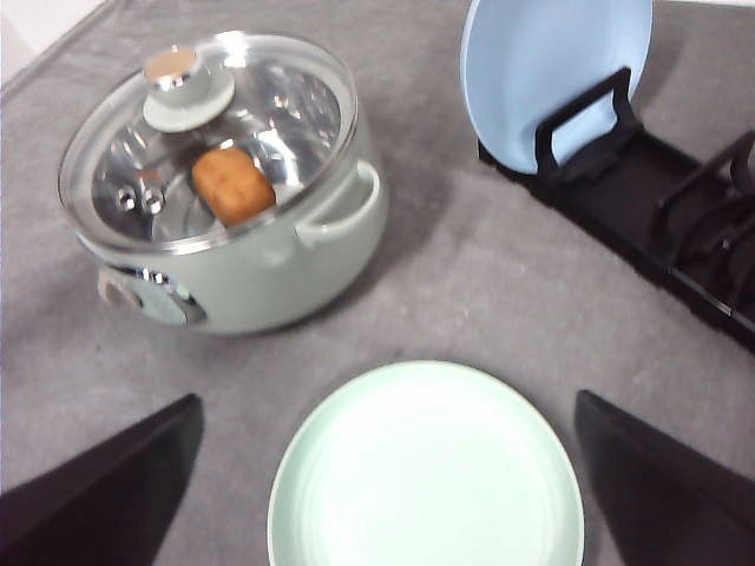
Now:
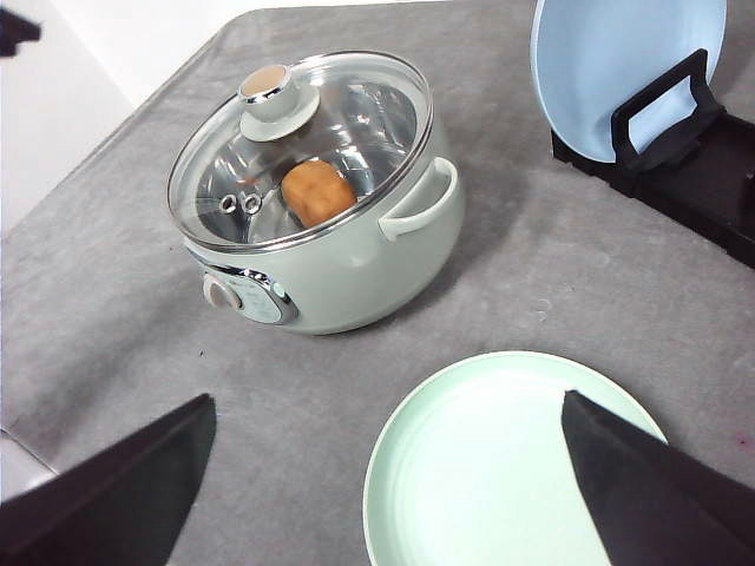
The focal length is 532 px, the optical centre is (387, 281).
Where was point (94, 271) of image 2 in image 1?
out of view
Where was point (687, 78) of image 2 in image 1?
[610, 92]
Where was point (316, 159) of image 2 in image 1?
[231, 144]
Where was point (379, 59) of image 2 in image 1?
[302, 45]
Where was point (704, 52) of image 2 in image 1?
[628, 71]
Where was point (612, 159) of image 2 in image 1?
[534, 170]
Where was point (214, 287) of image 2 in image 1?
[109, 286]
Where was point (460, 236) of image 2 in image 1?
[383, 235]
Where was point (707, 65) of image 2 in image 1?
[630, 82]
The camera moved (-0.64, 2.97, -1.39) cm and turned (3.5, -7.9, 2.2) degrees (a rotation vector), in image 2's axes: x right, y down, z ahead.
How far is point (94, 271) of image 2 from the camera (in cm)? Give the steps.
Same point in image 1: out of view, so can't triangulate
Depth: about 66.8 cm
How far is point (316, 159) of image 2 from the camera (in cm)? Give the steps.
Same point in image 1: (231, 144)
Lens distortion: small
Corrected for the turn = (231, 144) rotated by (-3.5, 7.9, -2.2) degrees = (305, 186)
Disparity in y = 186 - 159 = 27 px
Pixels from centre = 186 - 281 = -95 px
Depth = (focal length * move down - pixels from centre * move ahead) / disparity = (532 * 2.97 - (-95) * (-1.39)) / 27 = (1580.04 - 132.05) / 27 = 1447.99 / 27 = 53.6 cm
